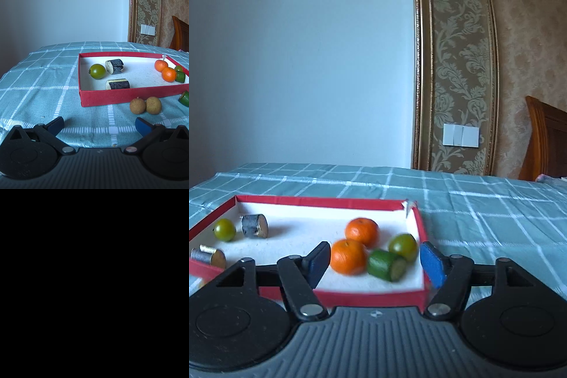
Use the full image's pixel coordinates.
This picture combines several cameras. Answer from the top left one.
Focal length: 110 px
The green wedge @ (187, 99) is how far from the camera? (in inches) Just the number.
6.1
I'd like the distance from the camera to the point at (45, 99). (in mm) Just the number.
195
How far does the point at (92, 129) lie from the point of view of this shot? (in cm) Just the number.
14.3
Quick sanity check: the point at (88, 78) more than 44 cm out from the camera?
No.
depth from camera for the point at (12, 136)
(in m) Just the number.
0.066
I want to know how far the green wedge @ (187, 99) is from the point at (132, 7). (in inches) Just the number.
31.6
